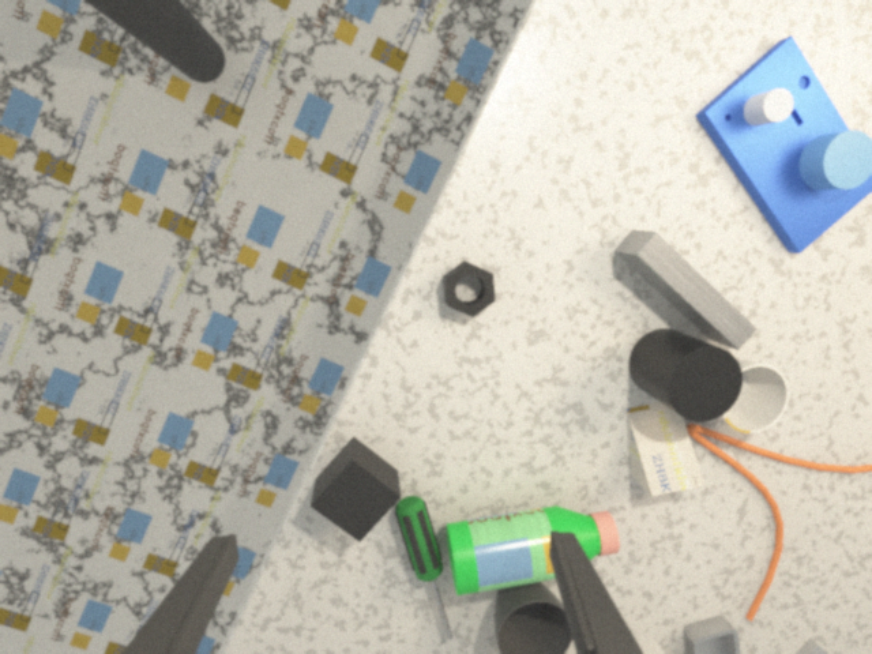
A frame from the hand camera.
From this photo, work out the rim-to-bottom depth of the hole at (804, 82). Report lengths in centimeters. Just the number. 0.4
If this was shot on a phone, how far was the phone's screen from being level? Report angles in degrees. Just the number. 13
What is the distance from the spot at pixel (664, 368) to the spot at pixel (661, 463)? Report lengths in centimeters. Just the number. 8.6
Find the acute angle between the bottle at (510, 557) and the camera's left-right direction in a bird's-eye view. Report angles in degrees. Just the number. 6
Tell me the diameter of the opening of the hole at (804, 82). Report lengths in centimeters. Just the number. 0.9
